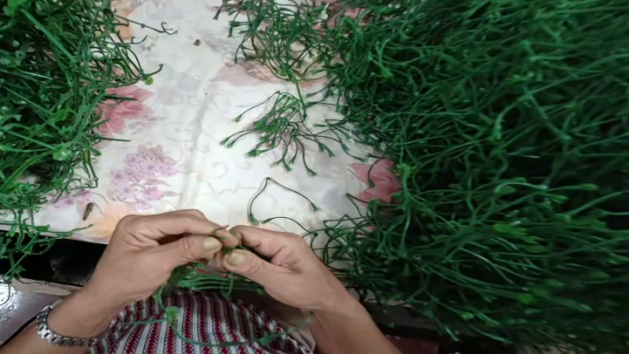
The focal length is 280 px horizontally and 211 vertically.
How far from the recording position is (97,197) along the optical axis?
0.22 m

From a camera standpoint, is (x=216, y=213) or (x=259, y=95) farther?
(x=259, y=95)

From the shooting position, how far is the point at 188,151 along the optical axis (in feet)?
0.95

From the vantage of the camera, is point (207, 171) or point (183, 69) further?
point (183, 69)

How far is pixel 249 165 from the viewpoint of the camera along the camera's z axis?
0.32 metres

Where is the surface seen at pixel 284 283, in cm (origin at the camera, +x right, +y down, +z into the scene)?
(-1.7, 9.5, 19.1)

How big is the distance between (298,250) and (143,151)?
8.24 inches

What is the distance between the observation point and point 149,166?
0.863 feet

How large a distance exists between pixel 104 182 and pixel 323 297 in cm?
24.1

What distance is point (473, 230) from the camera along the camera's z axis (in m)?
0.24

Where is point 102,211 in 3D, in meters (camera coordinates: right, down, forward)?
(-0.198, 0.041, 0.217)

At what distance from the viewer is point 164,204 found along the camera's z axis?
249 millimetres

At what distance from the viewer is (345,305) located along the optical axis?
224 millimetres

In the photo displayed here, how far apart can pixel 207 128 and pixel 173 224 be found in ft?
0.64

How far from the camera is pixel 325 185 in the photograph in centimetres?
34.3

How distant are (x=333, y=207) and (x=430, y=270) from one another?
4.51 inches

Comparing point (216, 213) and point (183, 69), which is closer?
point (216, 213)

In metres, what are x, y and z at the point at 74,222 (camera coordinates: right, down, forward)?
(-0.219, 0.054, 0.199)

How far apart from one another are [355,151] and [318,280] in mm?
222

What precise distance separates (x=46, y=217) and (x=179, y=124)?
201mm

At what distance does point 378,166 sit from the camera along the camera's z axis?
1.251ft
